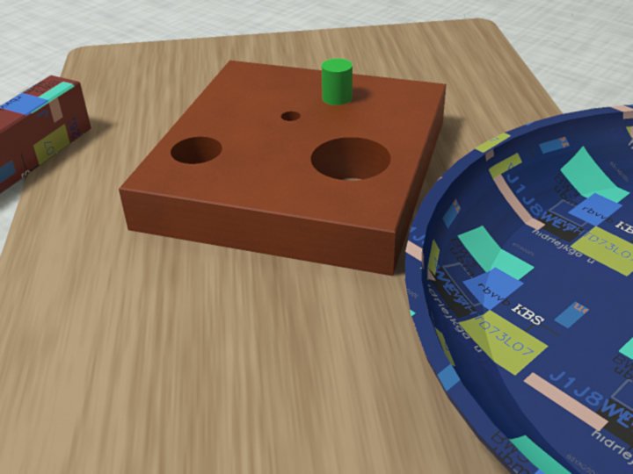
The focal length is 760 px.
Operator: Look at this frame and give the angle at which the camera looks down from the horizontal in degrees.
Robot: 39
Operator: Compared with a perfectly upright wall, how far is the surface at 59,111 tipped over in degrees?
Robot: 0
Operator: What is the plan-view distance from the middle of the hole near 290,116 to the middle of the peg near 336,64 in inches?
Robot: 1
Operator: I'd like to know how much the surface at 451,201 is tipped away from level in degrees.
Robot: 60
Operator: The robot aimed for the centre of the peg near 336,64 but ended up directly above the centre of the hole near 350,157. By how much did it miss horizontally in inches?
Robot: 2
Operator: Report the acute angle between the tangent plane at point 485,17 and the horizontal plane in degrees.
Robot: 3
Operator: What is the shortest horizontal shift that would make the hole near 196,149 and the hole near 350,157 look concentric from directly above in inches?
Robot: 2
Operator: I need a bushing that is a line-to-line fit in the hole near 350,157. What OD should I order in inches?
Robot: 1
